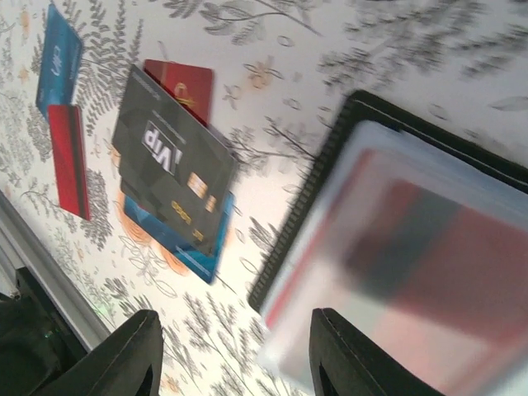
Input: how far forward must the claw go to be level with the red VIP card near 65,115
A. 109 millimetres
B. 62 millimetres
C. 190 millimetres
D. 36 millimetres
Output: C
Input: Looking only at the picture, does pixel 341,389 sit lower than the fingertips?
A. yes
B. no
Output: A
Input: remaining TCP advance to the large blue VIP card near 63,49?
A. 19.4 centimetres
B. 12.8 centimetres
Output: A
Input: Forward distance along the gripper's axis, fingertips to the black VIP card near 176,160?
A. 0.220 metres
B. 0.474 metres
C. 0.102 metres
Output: C
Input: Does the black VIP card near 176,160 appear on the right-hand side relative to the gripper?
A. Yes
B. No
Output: B
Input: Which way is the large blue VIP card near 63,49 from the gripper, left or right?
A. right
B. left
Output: B
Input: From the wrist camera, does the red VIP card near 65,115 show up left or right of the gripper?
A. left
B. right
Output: A
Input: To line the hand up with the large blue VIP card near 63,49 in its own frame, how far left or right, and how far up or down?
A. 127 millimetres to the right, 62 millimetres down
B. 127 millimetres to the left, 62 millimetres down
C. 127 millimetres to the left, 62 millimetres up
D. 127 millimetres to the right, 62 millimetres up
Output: C
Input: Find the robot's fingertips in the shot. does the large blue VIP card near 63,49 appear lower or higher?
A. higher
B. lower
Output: A
